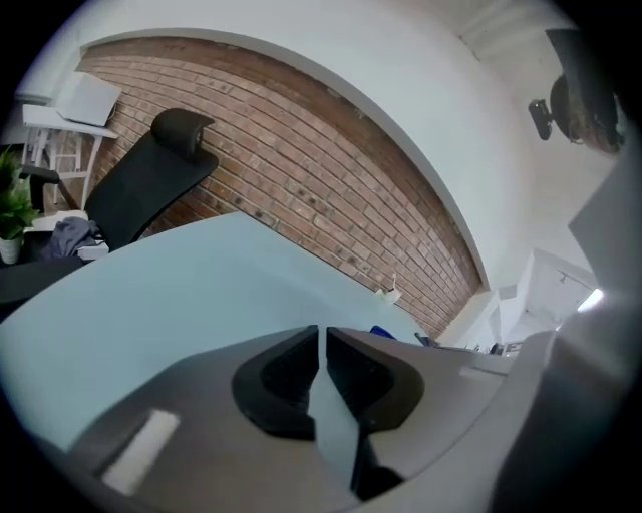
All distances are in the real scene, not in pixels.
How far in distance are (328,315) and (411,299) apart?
901 mm

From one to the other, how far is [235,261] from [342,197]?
1.770 feet

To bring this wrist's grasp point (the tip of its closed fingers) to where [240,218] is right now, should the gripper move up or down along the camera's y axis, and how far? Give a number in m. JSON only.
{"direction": "up", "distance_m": 0.191}

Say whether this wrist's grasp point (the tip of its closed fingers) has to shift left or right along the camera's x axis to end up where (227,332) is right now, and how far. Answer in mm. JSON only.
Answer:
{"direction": "left", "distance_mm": 128}

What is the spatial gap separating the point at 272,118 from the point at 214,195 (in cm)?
42.3

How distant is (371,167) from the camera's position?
63.9 cm

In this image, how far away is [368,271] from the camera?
82.5cm

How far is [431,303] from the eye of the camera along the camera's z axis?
41.22 inches

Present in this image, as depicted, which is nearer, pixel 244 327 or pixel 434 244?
pixel 244 327

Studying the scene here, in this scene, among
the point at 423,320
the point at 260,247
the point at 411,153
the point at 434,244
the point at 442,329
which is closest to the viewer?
the point at 260,247

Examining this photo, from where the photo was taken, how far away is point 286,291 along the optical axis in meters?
0.337

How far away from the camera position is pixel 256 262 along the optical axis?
0.361 m

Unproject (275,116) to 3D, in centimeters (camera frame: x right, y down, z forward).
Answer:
(-19.3, -59.2, 50.1)

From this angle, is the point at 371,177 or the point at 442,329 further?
the point at 442,329

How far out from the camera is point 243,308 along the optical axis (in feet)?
0.713

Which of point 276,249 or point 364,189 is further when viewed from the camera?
point 364,189

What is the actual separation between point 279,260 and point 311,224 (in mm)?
293

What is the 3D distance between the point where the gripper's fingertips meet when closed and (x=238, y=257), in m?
0.297

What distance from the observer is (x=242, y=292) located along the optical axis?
0.805 feet

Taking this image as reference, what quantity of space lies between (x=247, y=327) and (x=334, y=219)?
1.958ft

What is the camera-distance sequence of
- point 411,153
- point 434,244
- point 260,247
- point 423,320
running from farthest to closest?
point 423,320
point 434,244
point 411,153
point 260,247

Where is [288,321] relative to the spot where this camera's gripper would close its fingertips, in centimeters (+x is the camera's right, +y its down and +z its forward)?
(-6.6, 6.7, 14.8)

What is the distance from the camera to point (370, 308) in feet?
1.906

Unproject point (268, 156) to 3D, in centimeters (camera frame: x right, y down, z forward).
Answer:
(-22.1, -41.7, 56.0)

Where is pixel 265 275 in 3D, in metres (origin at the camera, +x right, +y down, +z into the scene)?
(-0.128, 0.047, 0.339)

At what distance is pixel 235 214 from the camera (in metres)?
0.537

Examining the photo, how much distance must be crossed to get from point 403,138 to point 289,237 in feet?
2.237
